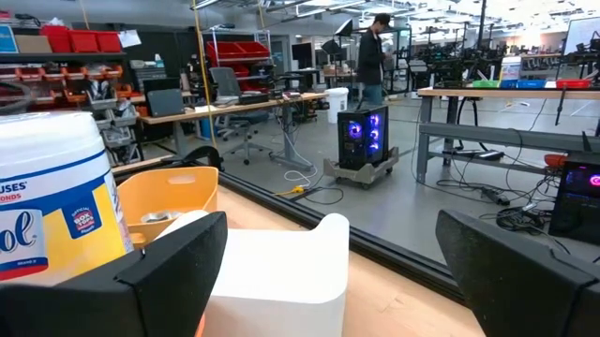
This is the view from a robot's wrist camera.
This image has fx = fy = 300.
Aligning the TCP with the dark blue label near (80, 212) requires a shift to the left.
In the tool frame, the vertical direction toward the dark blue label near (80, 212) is down.
